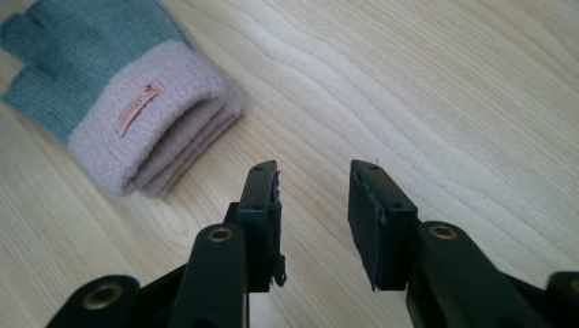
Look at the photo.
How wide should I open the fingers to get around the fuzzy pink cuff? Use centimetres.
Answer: 8.1
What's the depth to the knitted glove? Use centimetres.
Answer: 15.7
